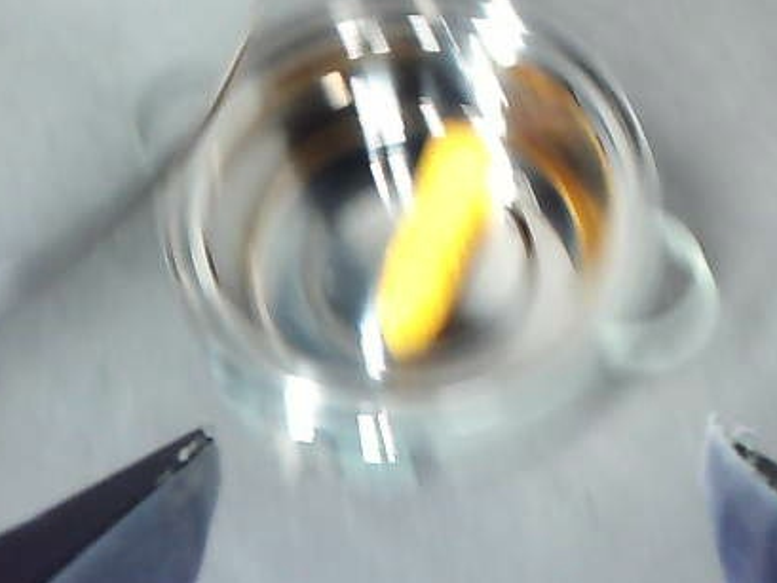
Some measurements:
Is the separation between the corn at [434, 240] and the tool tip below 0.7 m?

Yes

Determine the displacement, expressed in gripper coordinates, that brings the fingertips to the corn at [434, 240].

0.023 m to the left, 0.069 m down and 0.325 m forward

